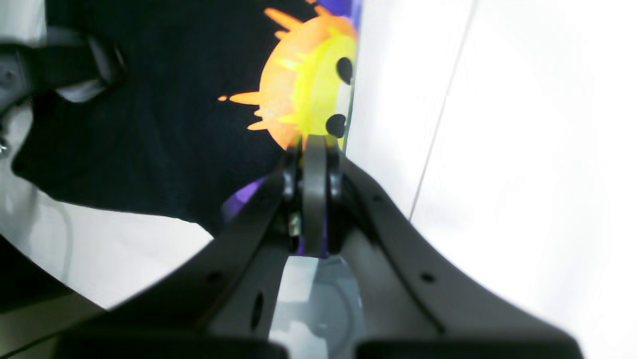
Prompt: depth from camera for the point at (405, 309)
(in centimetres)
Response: 5.6 centimetres

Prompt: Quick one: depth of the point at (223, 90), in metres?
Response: 0.218 metres

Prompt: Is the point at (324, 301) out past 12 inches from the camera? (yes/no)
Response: No

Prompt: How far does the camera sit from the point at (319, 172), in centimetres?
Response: 9.5 centimetres

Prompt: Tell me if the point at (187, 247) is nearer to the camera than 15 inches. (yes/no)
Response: Yes

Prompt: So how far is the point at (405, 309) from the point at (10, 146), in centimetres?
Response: 44.5 centimetres

